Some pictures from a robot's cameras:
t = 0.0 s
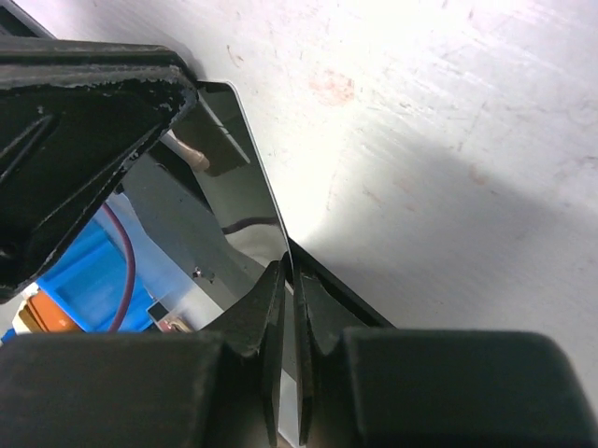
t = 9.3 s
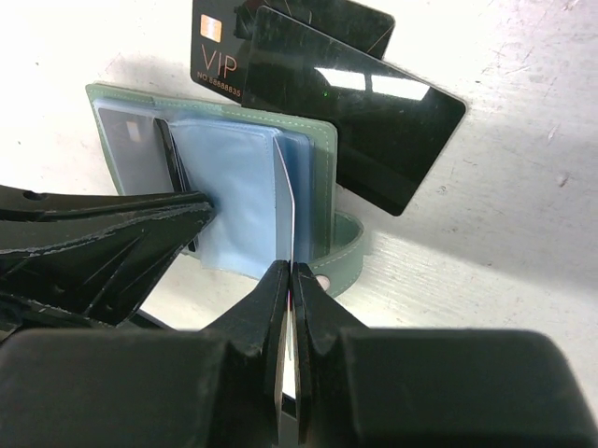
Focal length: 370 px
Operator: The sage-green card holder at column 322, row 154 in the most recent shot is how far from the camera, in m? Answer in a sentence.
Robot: The sage-green card holder at column 322, row 154 in the most recent shot sits about 0.151 meters away.
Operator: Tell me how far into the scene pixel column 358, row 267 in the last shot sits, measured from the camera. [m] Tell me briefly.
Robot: Close to 0.164 meters.
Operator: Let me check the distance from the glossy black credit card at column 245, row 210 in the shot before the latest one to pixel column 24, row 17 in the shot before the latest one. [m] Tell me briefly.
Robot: Around 0.169 meters, point to point.
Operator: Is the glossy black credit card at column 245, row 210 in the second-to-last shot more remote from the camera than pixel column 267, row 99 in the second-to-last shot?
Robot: yep
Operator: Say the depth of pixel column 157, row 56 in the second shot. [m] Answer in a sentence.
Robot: Pixel column 157, row 56 in the second shot sits about 0.177 meters away.
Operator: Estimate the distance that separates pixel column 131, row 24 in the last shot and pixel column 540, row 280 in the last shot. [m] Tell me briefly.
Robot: Looks like 0.212 meters.
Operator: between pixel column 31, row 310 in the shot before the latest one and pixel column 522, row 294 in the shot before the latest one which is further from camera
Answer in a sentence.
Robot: That's pixel column 31, row 310 in the shot before the latest one.
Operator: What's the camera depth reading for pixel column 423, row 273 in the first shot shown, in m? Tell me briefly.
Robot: Depth: 0.092 meters.
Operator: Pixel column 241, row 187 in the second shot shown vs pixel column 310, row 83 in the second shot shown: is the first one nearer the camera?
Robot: nope
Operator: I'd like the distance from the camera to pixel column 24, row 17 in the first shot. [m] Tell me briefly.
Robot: 0.194 meters or so.
